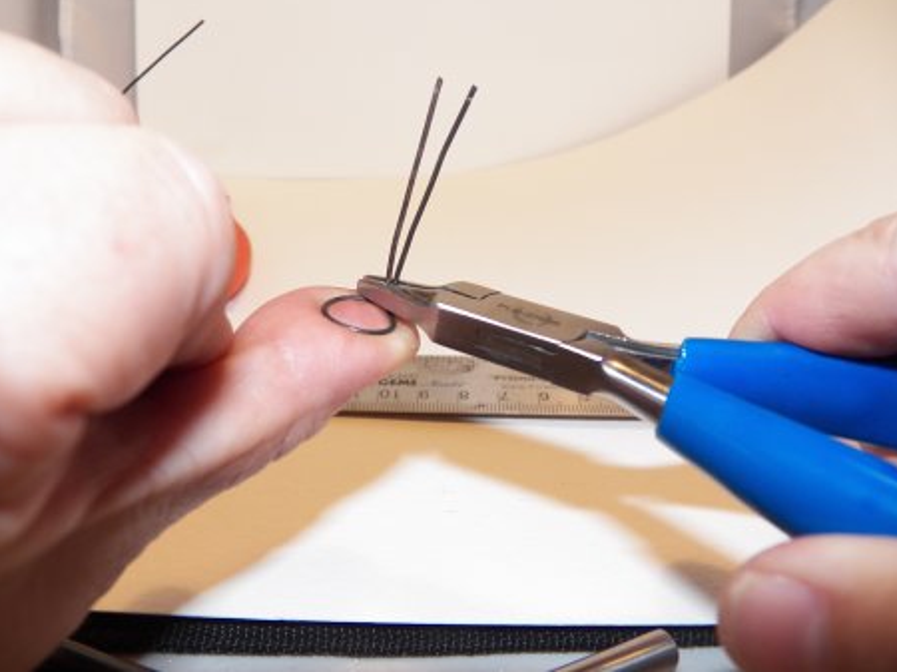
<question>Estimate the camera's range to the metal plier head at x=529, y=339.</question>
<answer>0.256 m</answer>
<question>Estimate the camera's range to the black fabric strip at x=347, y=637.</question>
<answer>0.263 m</answer>
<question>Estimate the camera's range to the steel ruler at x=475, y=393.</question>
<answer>0.318 m</answer>
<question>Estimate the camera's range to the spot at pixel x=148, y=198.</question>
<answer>0.193 m</answer>
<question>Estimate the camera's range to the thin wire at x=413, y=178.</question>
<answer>0.300 m</answer>
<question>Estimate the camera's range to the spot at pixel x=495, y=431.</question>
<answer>0.313 m</answer>
